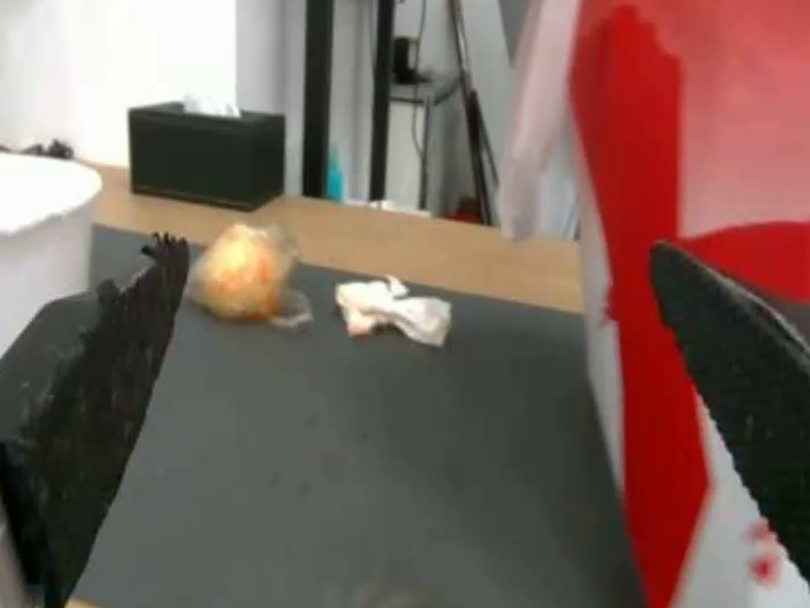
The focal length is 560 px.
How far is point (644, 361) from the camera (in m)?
0.238
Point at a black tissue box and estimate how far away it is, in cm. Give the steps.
Location: (189, 156)
Opposite edges: (130, 146), (284, 164)
Size in pixels = √((284 − 130)² + (164 − 146)²) = 155 px
Real size ≈ 22.7 cm
Depth = focal length × real size ÷ size in pixels = 560 × 22.7 ÷ 155 = 82.0 cm
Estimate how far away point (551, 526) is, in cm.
32.8
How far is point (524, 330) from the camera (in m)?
0.539
